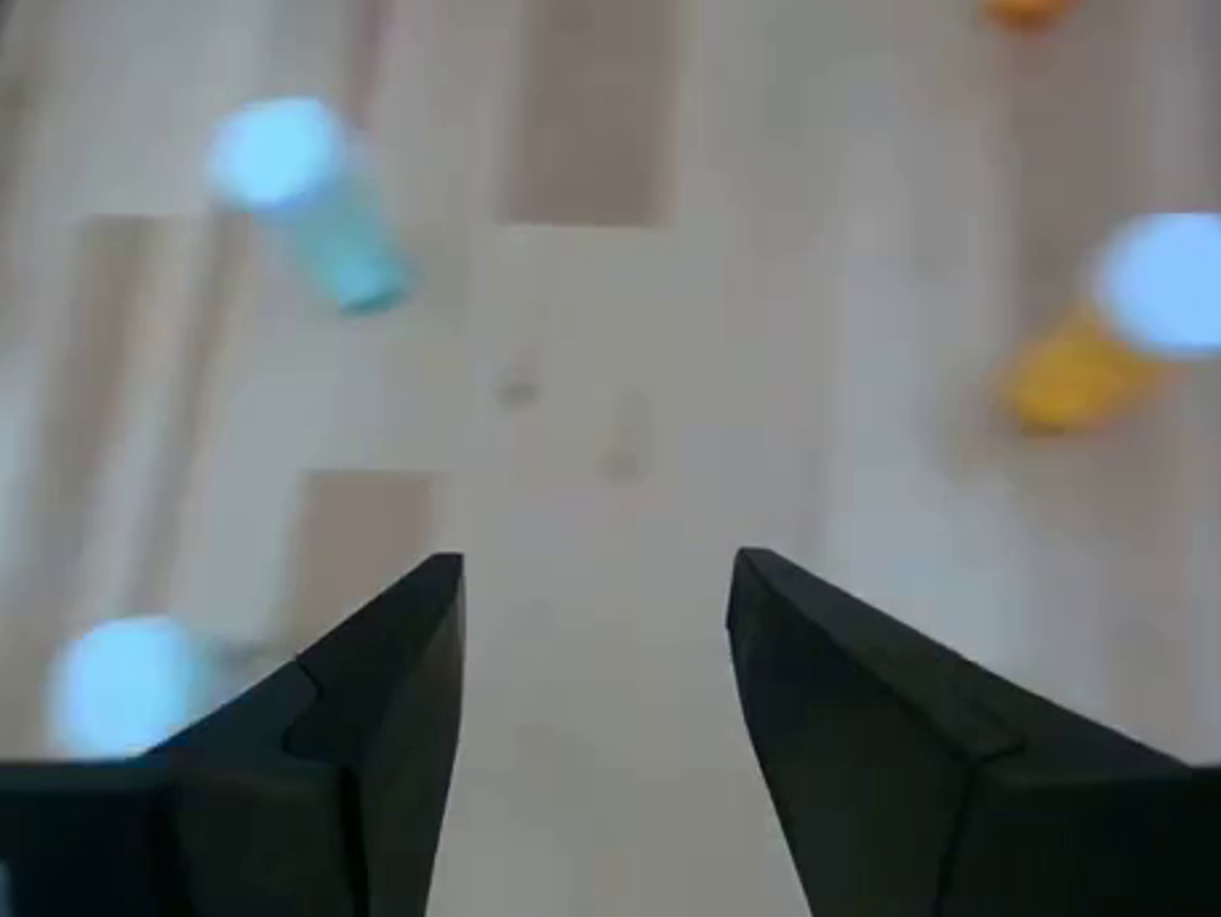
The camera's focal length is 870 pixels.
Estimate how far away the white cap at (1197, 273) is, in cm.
15.7
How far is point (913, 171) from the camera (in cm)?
22.7
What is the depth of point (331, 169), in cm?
19.1
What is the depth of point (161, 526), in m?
0.236
